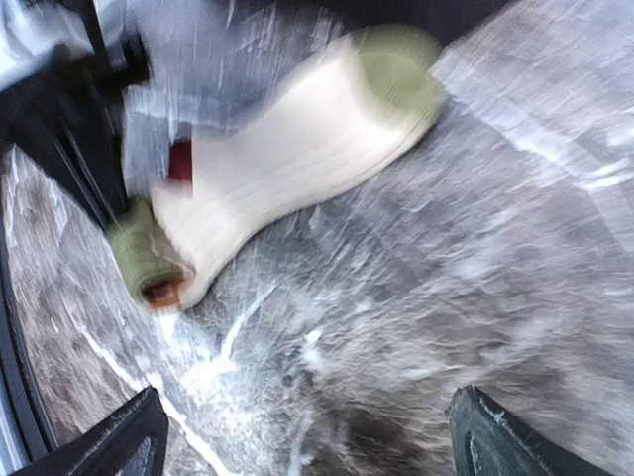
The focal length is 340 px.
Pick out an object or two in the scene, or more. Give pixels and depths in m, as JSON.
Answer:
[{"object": "sock", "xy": [297, 139], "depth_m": 0.189}]

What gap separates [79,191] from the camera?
0.489 feet

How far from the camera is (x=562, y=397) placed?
10.5 cm

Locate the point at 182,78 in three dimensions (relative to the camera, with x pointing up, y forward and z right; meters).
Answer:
(0.145, 0.272, -0.114)

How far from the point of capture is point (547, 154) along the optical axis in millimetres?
153

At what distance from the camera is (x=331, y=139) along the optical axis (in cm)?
18.5

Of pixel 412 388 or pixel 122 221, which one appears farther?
pixel 122 221

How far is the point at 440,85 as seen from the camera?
0.192m

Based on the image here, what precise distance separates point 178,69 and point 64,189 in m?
0.194

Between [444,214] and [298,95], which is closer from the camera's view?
[444,214]

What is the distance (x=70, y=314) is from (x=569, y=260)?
0.975ft

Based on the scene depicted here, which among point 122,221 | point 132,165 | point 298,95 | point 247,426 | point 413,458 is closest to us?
point 413,458

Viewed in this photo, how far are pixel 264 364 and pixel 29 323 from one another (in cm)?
20.8

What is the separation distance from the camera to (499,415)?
7.0 cm

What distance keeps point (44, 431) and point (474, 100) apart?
35.7 cm

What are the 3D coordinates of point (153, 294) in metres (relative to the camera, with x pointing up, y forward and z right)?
(-0.026, 0.150, -0.074)

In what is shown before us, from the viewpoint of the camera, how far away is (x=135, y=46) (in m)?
0.133

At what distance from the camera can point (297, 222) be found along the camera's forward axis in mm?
174
